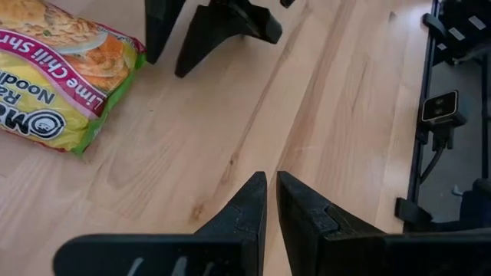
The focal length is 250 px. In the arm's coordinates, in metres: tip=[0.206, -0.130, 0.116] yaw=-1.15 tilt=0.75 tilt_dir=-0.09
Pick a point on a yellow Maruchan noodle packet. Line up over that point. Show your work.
Yellow Maruchan noodle packet: pixel (70, 60)
Going straight down, the gripper lands at: (201, 198)
Offset right in the picture ≈ -0.107 m
Offset up in the picture ≈ 0.093 m
Picture right, in the arm's axes = (cos(yaw), sin(yaw)) = (cos(-1.15), sin(-1.15)) = (0.408, -0.913)
Picture up, in the arm's axes = (-sin(yaw), cos(yaw)) = (0.913, 0.408)
Move = offset right × picture right + offset up × picture up = -0.107 × (0.408, -0.913) + 0.093 × (0.913, 0.408) = (0.041, 0.136) m
New position = tip + move = (0.206, -0.130) + (0.041, 0.136) = (0.247, 0.006) m
Distance to move = √(0.041² + 0.136²) = 0.142 m
Lined up to begin with (within 0.02 m)? 0.142 ≥ 0.02, so no
